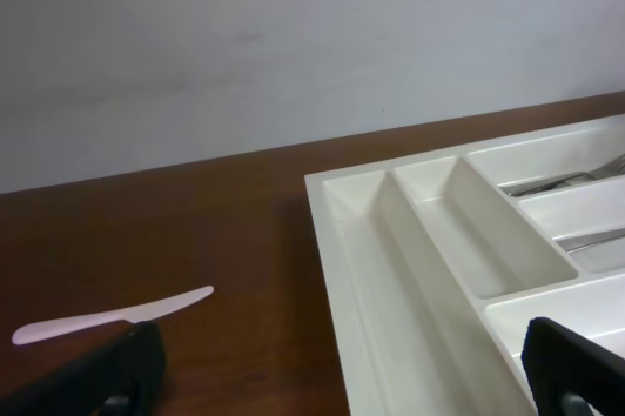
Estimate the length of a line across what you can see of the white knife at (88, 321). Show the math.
Actual size ≈ 17.0 cm
Edge pixels: (12, 338), (205, 297)
Size in the image = sqrt((205 - 12)^2 + (338 - 297)^2) = 197 px
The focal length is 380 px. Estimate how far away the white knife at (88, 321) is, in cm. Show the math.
Distance from the camera = focal length * actual size / size in the image = 380 * 17.0 / 197 = 32.8 cm
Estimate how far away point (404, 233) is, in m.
0.367
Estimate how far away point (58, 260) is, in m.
0.432
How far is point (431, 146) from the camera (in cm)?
56.0
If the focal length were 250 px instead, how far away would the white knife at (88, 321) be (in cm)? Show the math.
Distance from the camera = focal length * actual size / size in the image = 250 * 17.0 / 197 = 21.6 cm
